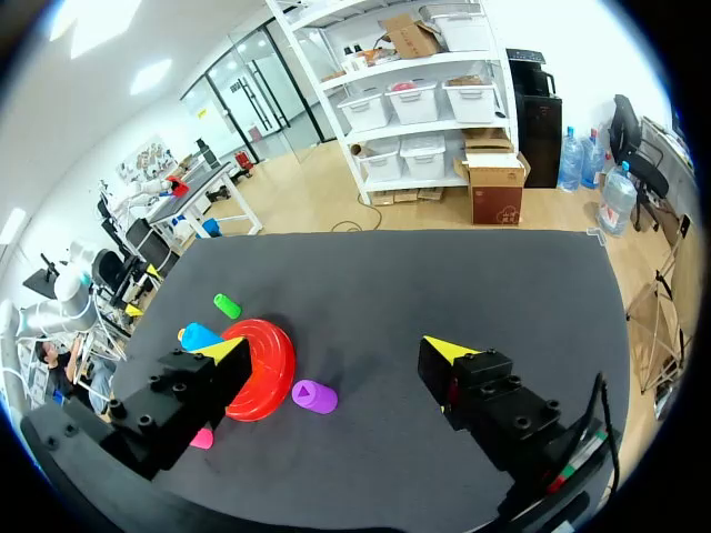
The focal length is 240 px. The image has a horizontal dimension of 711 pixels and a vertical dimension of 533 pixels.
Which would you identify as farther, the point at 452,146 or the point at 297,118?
the point at 297,118

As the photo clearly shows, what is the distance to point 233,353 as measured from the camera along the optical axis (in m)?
0.09

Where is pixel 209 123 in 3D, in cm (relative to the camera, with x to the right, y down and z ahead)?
(-281.5, -288.5, 378.2)

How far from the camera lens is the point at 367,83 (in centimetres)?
142.8

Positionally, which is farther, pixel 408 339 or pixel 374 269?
pixel 374 269

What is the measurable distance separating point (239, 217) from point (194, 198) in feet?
3.23

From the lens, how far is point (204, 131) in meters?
3.95

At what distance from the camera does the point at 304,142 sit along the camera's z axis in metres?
3.64

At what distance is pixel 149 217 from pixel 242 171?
2.37m

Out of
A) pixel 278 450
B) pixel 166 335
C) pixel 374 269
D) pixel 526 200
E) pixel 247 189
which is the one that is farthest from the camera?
pixel 247 189

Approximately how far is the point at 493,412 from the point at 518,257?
1.044 feet

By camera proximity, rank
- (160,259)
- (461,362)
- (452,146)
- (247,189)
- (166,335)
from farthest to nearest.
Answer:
(247,189) → (160,259) → (452,146) → (166,335) → (461,362)

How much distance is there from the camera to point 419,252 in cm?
35.9

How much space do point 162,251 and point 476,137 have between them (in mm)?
2745

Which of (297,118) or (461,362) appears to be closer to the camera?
(461,362)

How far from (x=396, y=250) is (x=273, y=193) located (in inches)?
104.56

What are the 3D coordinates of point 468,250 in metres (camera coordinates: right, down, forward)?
(0.193, -0.014, 0.323)

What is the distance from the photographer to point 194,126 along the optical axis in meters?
3.88

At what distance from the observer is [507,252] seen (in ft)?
0.95

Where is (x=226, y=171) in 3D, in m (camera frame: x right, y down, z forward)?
(-1.022, -0.776, 1.787)

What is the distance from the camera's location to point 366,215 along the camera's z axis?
1.74 meters

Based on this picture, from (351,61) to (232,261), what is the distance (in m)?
1.32

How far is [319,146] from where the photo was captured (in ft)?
11.26
